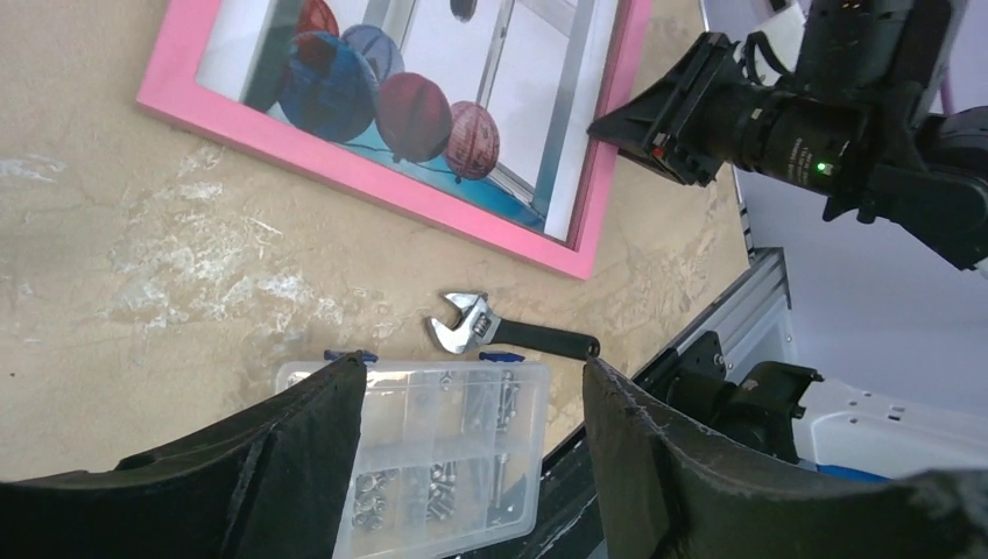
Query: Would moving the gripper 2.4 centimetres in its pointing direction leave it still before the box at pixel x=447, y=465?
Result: Yes.
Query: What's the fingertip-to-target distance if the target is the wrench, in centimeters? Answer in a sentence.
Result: I estimate 24.6 centimetres.
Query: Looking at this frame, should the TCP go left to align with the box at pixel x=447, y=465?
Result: Yes.
